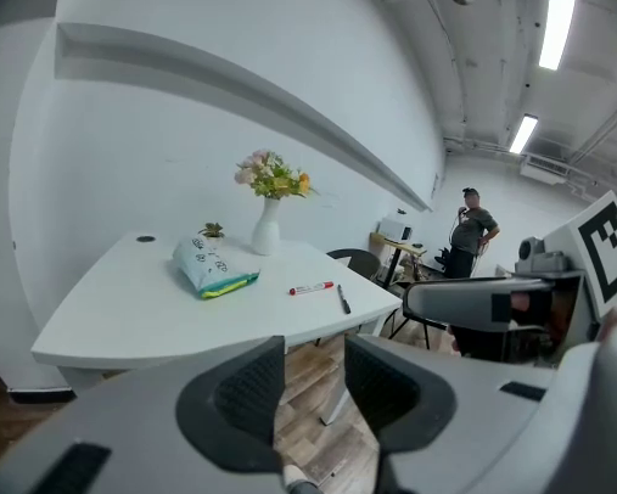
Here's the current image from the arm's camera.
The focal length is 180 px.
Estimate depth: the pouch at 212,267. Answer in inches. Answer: ~14.7in
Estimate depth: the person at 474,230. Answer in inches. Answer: ~68.9in
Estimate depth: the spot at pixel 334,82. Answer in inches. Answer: ~34.4in
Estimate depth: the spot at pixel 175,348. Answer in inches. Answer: ~8.2in
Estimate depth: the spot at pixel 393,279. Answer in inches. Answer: ~105.4in
